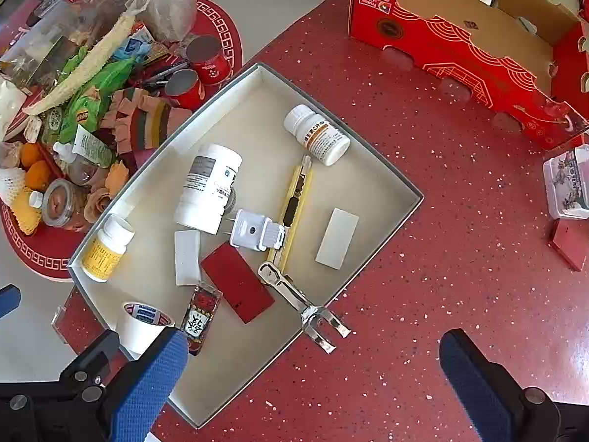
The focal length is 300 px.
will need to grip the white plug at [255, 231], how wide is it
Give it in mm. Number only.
30
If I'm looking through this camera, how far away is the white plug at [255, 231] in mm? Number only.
251
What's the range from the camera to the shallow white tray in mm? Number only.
288
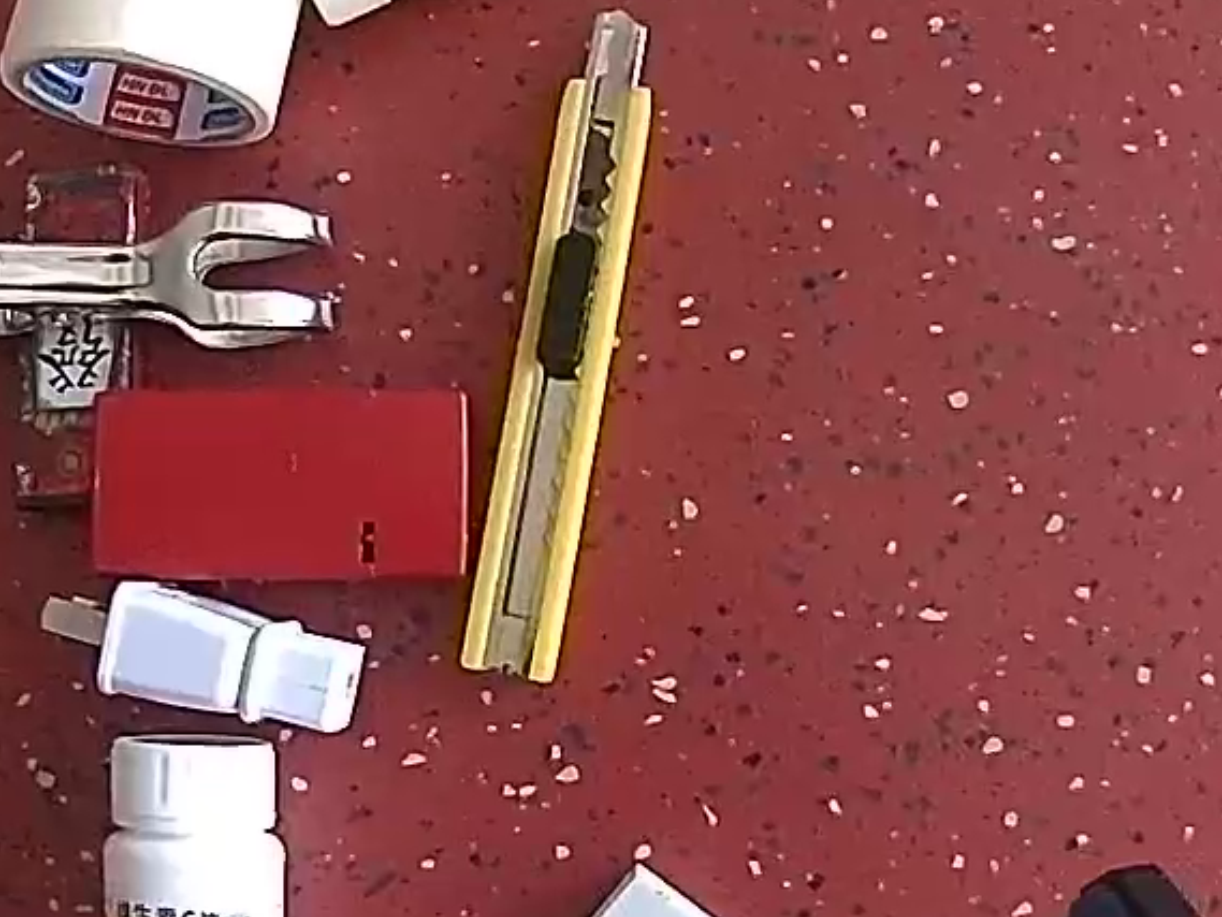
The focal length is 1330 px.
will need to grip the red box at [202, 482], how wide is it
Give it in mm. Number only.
34
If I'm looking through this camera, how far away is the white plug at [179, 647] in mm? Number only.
216
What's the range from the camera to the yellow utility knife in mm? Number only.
238
